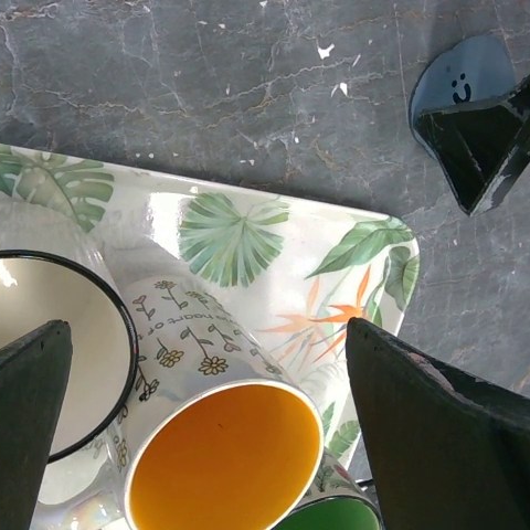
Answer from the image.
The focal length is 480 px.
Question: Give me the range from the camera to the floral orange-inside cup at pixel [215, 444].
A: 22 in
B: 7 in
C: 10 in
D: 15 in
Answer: C

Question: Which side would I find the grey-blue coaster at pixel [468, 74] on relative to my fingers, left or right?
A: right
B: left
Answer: A

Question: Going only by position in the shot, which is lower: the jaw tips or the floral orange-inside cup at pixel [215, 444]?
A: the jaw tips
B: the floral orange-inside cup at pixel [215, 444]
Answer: B

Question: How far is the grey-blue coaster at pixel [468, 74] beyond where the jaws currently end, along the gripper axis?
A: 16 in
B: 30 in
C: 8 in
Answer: C

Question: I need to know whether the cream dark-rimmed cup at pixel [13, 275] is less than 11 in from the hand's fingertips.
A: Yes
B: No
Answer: A

